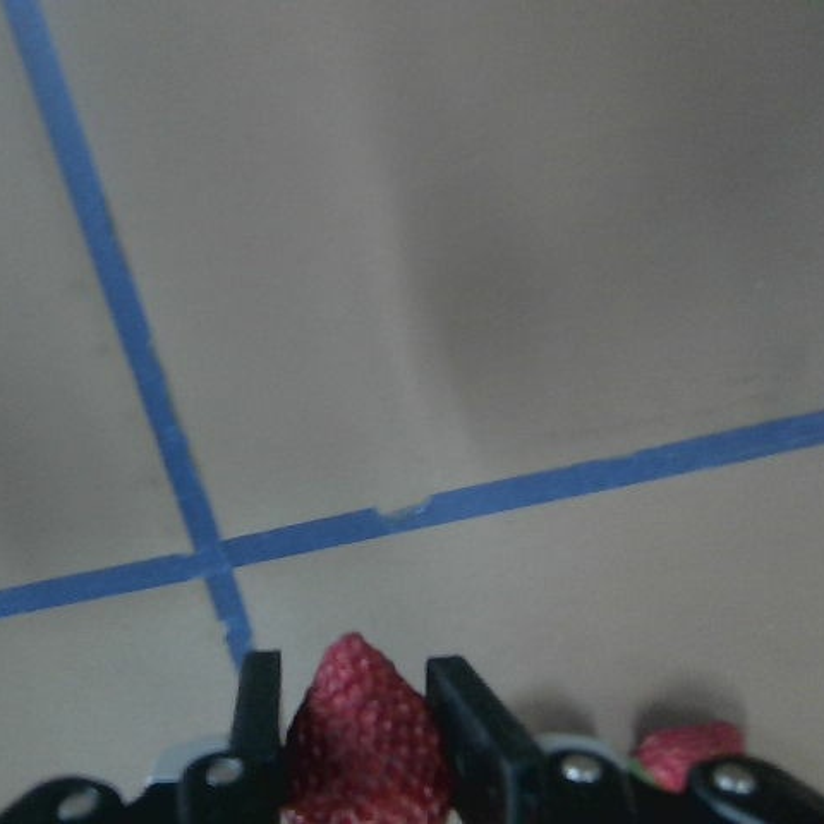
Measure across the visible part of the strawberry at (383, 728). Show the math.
Actual size ≈ 2.5 cm
Opposite edges: (290, 728), (436, 728)
Size in the image = 436 − 290 = 146 px
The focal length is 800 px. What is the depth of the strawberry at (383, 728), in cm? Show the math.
Distance from the camera = focal length × actual size ÷ size in the image = 800 × 2.5 ÷ 146 = 13.7 cm
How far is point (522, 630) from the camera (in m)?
0.243
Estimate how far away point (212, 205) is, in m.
0.219
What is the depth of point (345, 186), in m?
0.213
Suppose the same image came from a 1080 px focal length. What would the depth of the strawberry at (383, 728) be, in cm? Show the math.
Distance from the camera = focal length × actual size ÷ size in the image = 1080 × 2.5 ÷ 146 = 18.5 cm
